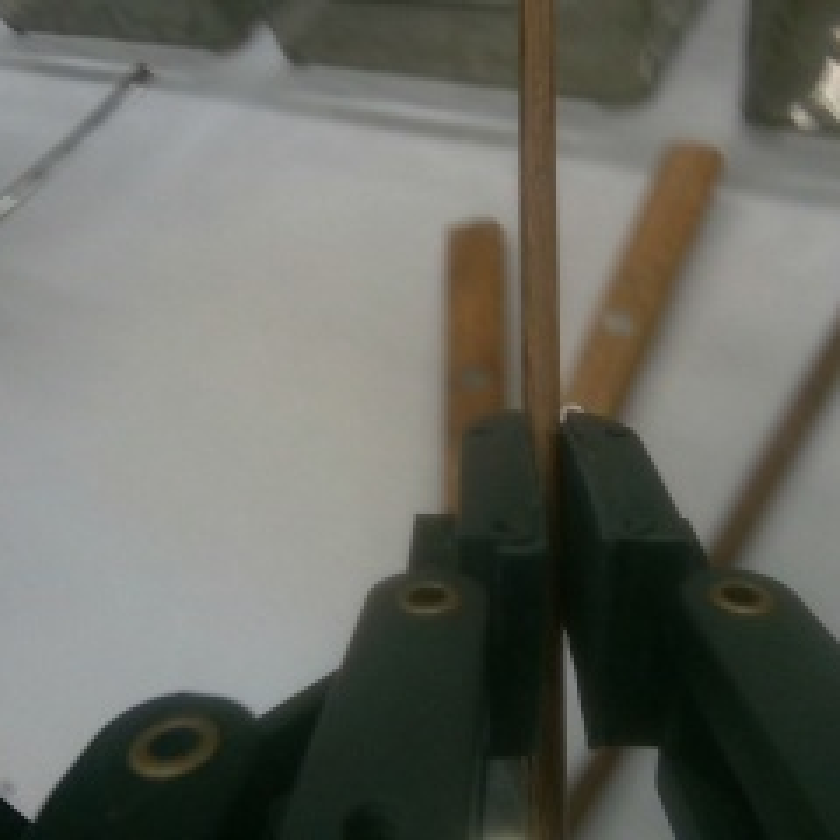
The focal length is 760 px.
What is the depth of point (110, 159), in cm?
28.8
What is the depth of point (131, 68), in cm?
32.0
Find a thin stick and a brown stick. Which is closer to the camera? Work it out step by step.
Thin stick: at (834, 358), depth ≈ 17.8 cm
Brown stick: at (477, 243), depth ≈ 20.6 cm
Depths: 17.8 < 20.6
Answer: thin stick
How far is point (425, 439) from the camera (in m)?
0.190
